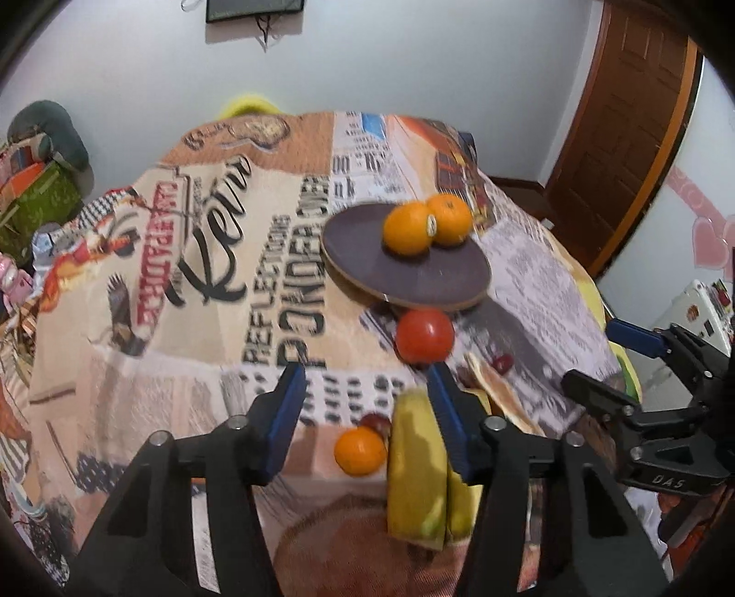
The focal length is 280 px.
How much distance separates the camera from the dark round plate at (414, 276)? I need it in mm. 295 millimetres.
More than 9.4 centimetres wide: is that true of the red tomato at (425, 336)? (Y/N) N.
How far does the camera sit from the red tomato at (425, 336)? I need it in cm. 21 centimetres.
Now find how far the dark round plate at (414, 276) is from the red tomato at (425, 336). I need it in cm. 10 centimetres.
